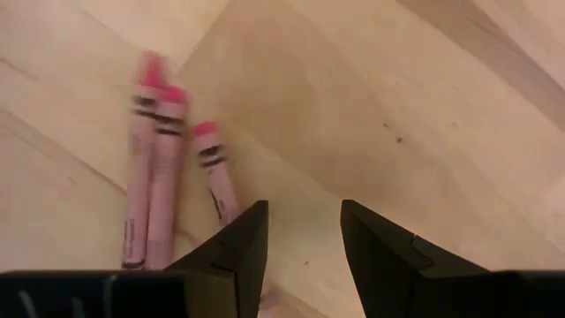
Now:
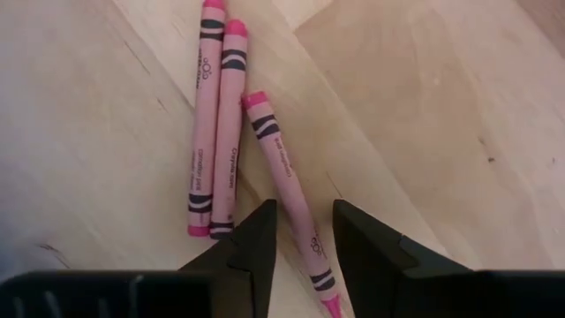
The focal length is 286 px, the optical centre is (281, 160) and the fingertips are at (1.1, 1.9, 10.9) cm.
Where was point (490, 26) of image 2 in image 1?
[364, 20]
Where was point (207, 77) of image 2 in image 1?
[138, 154]
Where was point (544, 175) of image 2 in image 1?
[450, 139]
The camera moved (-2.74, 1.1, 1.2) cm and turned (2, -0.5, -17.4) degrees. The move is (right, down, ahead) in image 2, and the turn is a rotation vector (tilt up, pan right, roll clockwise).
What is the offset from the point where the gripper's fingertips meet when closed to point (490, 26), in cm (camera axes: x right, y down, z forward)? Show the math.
In image 1: (364, 20)
Lens distortion: small
With the camera's turn undone = (364, 20) rotated by (-2, 0.5, 17.4) degrees = (402, 63)
Disparity in x = 402 − 490 = -88 px
Pixels from centre = 402 − 281 = 121 px
Depth = (focal length × move right − pixels from centre × move ahead) / disparity = (286 × (-2.74) − 121 × 1.2) / (-88) = (-783.64 − 145.2) / (-88) = -928.84 / (-88) = 10.6 cm
Right of the camera ≈ 7.9 cm
Down from the camera ≈ -5.0 cm
From the fingertips = (right, down, depth) − fingertips = (7.9, -5.0, 10.6) − (1.1, 1.9, 10.9) = (6.8, -6.9, -0.3) cm
Between the fingers? no
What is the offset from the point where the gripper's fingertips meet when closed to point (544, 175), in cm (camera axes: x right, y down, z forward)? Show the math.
In image 1: (450, 139)
Lens distortion: small
With the camera's turn undone = (450, 139) rotated by (-2, 0.5, 17.4) degrees = (451, 201)
Disparity in x = 451 − 544 = -93 px
Pixels from centre = 451 − 281 = 170 px
Depth = (focal length × move right − pixels from centre × move ahead) / disparity = (286 × (-2.74) − 170 × 1.2) / (-93) = (-783.64 − 204) / (-93) = -987.64 / (-93) = 10.6 cm
Right of the camera ≈ 9.9 cm
Down from the camera ≈ 0.6 cm
From the fingertips = (right, down, depth) − fingertips = (9.9, 0.6, 10.6) − (1.1, 1.9, 10.9) = (8.8, -1.3, -0.3) cm
Between the fingers? no
